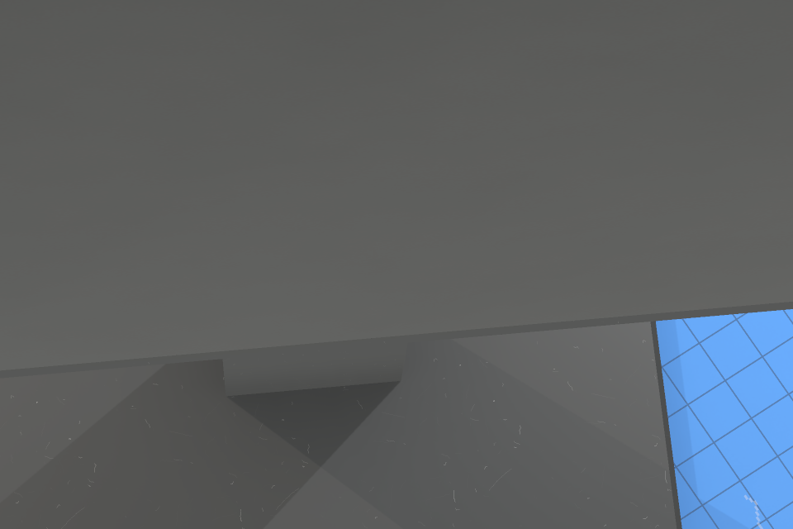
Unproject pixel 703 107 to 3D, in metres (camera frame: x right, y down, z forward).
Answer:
(0.067, -0.034, 0.608)

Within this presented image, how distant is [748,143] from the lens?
2.089 ft

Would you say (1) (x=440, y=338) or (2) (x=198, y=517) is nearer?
(1) (x=440, y=338)

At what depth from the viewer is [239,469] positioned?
0.868 m

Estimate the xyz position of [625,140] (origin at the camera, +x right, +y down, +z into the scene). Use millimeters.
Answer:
(51, -28, 625)

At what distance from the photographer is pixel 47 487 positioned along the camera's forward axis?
864 mm

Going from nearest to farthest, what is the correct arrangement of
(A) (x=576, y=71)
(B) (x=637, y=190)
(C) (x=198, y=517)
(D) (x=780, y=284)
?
(A) (x=576, y=71) → (B) (x=637, y=190) → (D) (x=780, y=284) → (C) (x=198, y=517)

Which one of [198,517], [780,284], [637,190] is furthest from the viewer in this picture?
[198,517]

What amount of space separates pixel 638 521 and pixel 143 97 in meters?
0.347

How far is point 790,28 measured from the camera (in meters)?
0.564

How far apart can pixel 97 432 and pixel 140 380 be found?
0.021 meters

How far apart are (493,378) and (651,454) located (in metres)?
0.055

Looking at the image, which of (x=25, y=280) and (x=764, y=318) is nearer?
(x=25, y=280)

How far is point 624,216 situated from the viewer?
68.5cm

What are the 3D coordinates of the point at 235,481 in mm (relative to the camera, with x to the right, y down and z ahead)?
(-50, 67, 867)

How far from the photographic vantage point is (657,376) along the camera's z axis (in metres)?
0.882

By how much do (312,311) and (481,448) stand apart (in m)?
0.145

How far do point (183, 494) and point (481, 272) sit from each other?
18.1cm

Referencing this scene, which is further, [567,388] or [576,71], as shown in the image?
[567,388]

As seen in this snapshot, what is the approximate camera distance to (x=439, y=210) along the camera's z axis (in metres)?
0.664

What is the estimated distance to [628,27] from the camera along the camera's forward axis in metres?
0.554

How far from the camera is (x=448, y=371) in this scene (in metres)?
0.879

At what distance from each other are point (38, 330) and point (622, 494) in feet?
0.723
